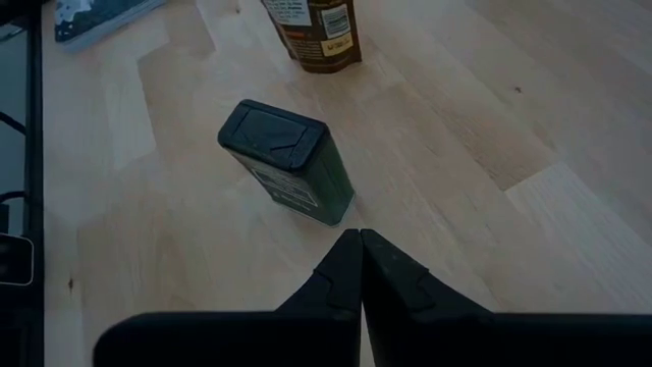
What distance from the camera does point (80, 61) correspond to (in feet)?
1.280

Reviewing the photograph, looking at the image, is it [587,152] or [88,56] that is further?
[88,56]

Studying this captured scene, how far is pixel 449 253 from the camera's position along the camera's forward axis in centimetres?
20.3

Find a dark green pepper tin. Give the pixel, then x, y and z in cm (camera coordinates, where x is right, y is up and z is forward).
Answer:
[287, 161], at (-2.1, 1.2, 16.1)

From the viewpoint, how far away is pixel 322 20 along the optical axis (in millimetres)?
243

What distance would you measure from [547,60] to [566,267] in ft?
0.506

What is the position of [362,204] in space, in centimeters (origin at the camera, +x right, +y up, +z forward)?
(2.2, -1.3, 23.0)

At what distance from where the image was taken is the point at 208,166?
0.904 feet

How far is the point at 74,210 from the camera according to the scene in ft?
0.949

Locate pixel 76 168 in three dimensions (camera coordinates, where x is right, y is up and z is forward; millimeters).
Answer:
(-242, 16, 312)

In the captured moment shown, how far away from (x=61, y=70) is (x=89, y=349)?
33.7 centimetres

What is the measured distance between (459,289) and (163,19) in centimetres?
42.1

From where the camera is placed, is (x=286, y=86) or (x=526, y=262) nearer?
(x=526, y=262)

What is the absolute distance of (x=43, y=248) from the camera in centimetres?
27.8

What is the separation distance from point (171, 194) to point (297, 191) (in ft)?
0.464

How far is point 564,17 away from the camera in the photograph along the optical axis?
0.256m

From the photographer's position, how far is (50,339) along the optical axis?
23.9 centimetres

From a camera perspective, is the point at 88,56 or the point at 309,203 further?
the point at 88,56
